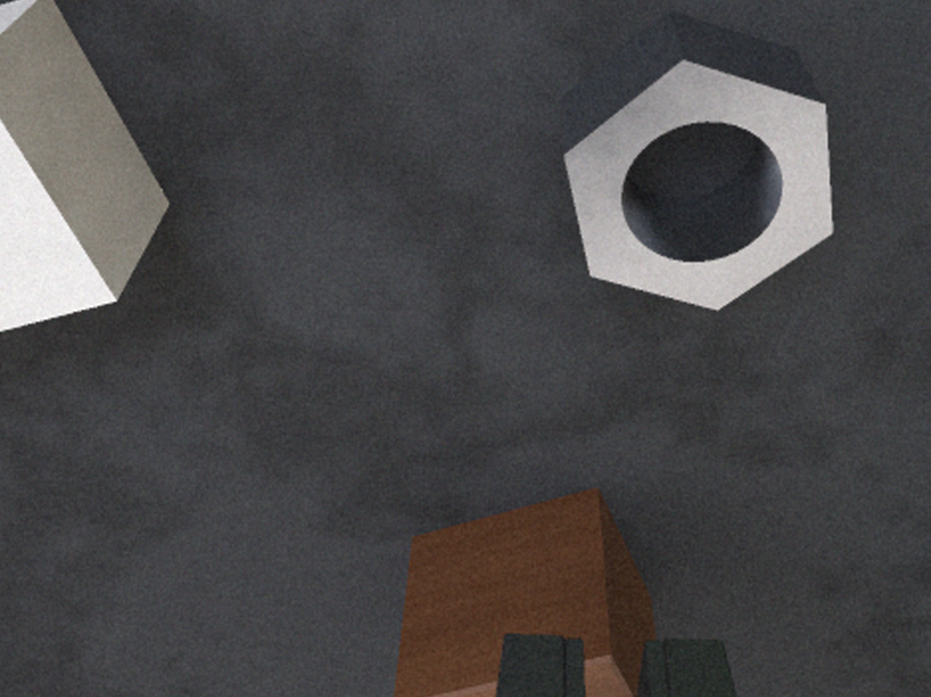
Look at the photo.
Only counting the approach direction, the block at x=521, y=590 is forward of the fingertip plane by 4.9 centimetres.
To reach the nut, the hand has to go right.
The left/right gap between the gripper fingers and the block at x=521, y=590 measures 1.0 centimetres to the left.
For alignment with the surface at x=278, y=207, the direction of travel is left.
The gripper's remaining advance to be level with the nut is 6.0 centimetres.
